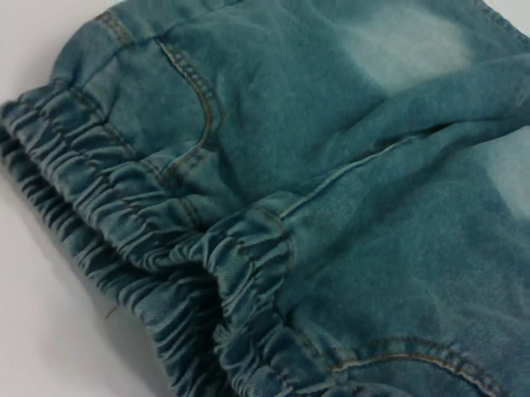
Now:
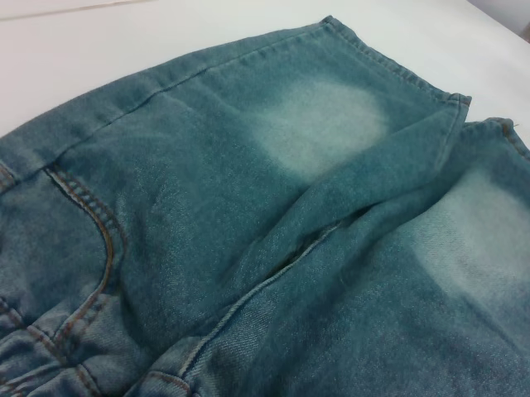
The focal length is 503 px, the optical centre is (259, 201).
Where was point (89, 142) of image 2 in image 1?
[194, 23]
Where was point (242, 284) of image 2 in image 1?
[325, 163]
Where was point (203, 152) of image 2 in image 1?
[294, 50]
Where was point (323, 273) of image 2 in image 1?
[399, 170]
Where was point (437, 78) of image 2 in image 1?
[525, 26]
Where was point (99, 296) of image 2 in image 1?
[200, 149]
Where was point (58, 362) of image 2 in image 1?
[164, 192]
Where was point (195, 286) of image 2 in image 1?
[282, 158]
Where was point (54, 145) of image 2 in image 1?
[163, 20]
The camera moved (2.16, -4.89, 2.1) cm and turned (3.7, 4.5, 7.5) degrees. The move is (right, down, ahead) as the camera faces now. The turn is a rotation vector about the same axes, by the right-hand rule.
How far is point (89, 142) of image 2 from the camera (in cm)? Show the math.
Match in image 1: (194, 23)
Lens distortion: small
With the camera's turn undone = (194, 23) rotated by (-3.7, -4.5, -7.5) degrees = (135, 69)
Disparity in y = 69 − 142 = -73 px
Pixels from centre = 69 − 201 = -132 px
Depth = (focal length × move down − pixels from centre × move ahead) / disparity = (503 × (-4.89) − (-132) × 2.1) / (-73) = (-2459.67 − (-277.2)) / (-73) = -2182.47 / (-73) = 29.9 cm
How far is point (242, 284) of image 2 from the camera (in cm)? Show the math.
Match in image 1: (325, 163)
Lens distortion: small
With the camera's turn undone = (325, 163) rotated by (-3.7, -4.5, -7.5) degrees = (282, 190)
Disparity in y = 190 − 284 = -94 px
Pixels from centre = 190 − 201 = -11 px
Depth = (focal length × move down − pixels from centre × move ahead) / disparity = (503 × (-4.89) − (-11) × 2.1) / (-94) = (-2459.67 − (-23.1)) / (-94) = -2436.57 / (-94) = 25.9 cm
